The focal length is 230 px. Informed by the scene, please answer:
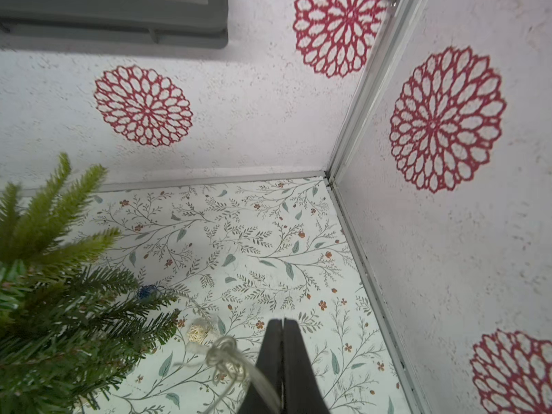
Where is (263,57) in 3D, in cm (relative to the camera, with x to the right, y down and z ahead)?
(-2.4, -26.6, 43.8)

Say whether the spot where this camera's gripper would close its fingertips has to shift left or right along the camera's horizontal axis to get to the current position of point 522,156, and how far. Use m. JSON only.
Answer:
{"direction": "right", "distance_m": 0.282}

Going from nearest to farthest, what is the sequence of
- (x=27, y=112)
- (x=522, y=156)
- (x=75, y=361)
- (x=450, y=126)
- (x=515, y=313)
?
(x=75, y=361)
(x=522, y=156)
(x=515, y=313)
(x=450, y=126)
(x=27, y=112)

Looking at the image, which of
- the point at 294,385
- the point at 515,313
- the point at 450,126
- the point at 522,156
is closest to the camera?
the point at 294,385

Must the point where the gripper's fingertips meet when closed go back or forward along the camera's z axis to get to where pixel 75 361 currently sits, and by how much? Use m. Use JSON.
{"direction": "forward", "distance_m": 0.100}

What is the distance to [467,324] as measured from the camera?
352mm

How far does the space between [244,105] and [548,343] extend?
0.582 meters

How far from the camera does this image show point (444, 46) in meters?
0.333

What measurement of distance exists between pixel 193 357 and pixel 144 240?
0.794ft

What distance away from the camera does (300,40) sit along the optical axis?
0.424 meters

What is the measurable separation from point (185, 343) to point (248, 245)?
0.667 ft

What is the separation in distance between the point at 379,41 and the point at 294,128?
9.33 inches

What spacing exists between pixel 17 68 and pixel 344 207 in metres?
0.721

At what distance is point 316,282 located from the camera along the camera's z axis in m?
0.488

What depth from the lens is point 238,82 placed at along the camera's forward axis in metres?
0.467

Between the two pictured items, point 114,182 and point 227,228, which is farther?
point 114,182

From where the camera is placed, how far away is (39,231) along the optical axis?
0.214 m

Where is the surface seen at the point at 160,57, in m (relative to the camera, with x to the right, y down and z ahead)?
(-0.205, -0.249, 0.415)

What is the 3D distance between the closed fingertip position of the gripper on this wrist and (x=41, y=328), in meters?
0.230

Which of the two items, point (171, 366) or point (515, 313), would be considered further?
point (171, 366)

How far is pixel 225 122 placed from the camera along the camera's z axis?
0.534m

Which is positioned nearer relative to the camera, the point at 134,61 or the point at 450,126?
the point at 450,126

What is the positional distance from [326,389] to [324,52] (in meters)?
0.570

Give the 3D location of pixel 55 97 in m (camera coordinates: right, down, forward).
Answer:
(-0.404, -0.187, 0.433)

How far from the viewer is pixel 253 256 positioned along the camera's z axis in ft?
1.659

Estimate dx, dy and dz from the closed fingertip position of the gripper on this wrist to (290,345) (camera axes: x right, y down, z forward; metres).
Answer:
(0.001, -0.006, -0.018)

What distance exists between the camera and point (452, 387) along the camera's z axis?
0.392 metres
